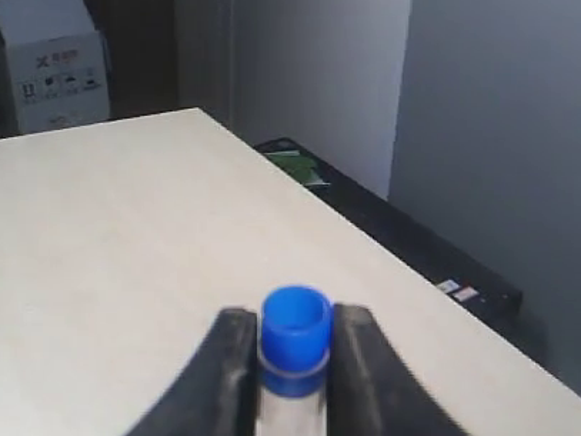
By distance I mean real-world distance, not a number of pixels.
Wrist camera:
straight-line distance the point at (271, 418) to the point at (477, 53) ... 0.879 m
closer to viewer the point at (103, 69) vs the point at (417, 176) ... the point at (417, 176)
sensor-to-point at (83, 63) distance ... 1.536 m
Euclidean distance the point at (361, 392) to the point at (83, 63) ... 1.561 m
